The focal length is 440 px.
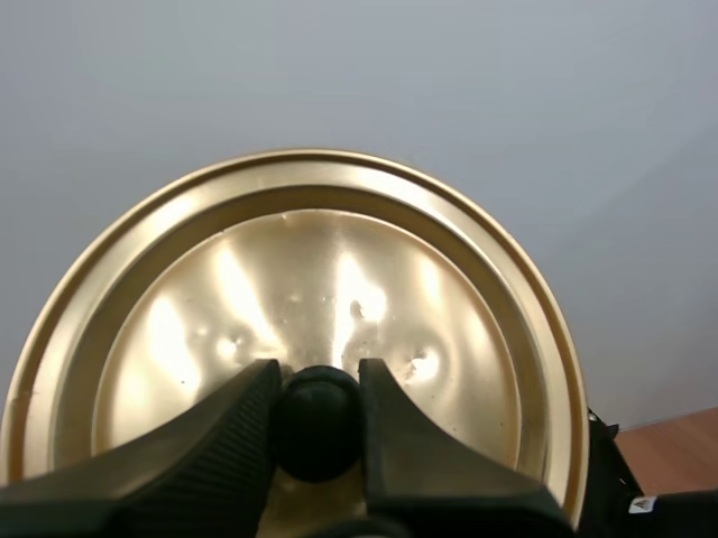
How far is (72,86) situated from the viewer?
0.252 metres

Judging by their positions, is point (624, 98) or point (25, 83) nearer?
point (25, 83)

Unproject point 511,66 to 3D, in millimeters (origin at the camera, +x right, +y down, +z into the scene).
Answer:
(110, -154, 330)

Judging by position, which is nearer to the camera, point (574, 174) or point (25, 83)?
point (25, 83)

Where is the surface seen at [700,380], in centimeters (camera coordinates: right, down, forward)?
(48.8, 16.5, 63.2)

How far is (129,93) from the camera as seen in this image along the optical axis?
0.264 m

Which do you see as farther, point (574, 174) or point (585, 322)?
point (585, 322)

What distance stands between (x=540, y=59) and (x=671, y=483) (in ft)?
1.813

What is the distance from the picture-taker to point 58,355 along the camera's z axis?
0.127 meters

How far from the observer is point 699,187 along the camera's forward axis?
45.0cm

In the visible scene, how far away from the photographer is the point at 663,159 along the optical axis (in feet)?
1.371

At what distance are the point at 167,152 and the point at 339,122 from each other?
11.7 cm

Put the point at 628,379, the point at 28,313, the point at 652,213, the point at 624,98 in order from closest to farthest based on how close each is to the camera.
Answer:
the point at 28,313 < the point at 624,98 < the point at 652,213 < the point at 628,379

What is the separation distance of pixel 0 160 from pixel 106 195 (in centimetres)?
5.5

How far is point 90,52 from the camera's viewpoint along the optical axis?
0.248 meters

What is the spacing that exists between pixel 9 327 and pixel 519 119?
406mm

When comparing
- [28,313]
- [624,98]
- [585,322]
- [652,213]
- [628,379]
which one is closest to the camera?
[28,313]

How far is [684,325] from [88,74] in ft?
2.204

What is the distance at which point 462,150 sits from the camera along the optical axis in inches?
13.74

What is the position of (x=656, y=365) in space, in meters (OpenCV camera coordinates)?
(0.388, 0.131, 0.578)

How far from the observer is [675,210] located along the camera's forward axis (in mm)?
453

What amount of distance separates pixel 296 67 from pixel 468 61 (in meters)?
0.127

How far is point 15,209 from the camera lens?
0.864ft
